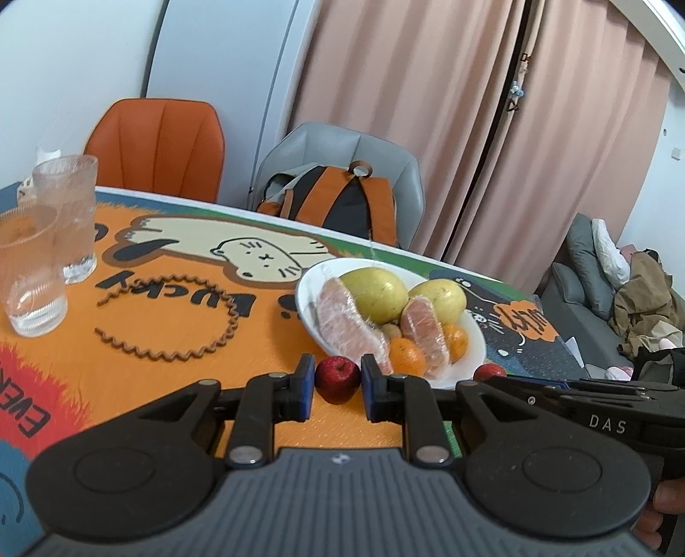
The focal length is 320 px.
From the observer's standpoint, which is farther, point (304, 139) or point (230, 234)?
point (304, 139)

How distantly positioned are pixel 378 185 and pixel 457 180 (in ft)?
3.03

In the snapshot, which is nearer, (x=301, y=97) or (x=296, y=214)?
(x=296, y=214)

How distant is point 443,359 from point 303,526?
267mm

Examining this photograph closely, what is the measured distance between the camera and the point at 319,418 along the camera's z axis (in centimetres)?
23.3

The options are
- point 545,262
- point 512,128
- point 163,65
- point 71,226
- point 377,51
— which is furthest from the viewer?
point 545,262

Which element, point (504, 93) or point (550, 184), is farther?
point (550, 184)

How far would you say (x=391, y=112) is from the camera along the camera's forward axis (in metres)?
1.36

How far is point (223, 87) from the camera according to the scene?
882mm

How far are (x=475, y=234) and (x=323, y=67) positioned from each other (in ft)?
3.93

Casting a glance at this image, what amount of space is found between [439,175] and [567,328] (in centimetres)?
120.1

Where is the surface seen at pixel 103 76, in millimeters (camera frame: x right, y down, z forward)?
(-718, -636, 605)

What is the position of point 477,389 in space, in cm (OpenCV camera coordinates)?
(4.4, 3.3, 9.0)

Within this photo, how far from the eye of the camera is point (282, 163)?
2.727ft

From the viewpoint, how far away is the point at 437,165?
1511mm

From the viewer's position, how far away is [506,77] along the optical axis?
48.01 inches

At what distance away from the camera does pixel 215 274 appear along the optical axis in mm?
355

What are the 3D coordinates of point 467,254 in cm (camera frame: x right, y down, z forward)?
(74.4, -18.0, 173.7)

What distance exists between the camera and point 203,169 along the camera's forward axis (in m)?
0.90

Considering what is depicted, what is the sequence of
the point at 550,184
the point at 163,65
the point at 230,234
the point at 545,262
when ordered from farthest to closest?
the point at 545,262 → the point at 550,184 → the point at 163,65 → the point at 230,234

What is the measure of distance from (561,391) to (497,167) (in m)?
1.67

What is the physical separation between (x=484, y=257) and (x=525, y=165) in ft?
1.98

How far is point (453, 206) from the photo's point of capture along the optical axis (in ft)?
5.20
